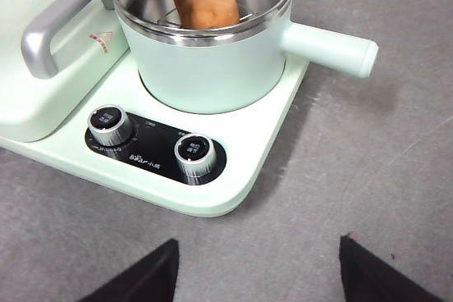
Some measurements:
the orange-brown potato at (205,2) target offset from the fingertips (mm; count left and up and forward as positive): [44, 84, 241]
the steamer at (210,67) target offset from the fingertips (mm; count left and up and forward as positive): [39, 33, 210]
